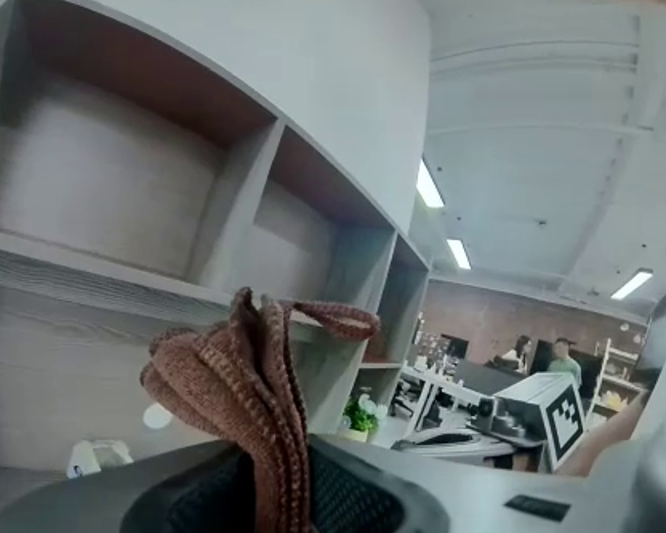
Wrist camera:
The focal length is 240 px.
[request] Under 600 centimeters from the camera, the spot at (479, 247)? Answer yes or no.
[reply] yes
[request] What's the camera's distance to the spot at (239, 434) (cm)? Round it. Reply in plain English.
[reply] The camera is separated from the spot at (239, 434) by 7 centimeters.
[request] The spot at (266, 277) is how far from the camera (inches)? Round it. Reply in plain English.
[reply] Relative to the camera, the spot at (266, 277) sits at a depth of 17 inches.
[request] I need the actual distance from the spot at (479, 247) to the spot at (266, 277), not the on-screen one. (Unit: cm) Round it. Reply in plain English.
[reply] The actual distance between the spot at (479, 247) and the spot at (266, 277) is close to 466 centimeters.
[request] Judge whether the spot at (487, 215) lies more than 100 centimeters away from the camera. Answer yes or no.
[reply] yes
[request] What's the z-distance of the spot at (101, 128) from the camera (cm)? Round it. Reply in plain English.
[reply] Relative to the camera, the spot at (101, 128) sits at a depth of 21 centimeters.
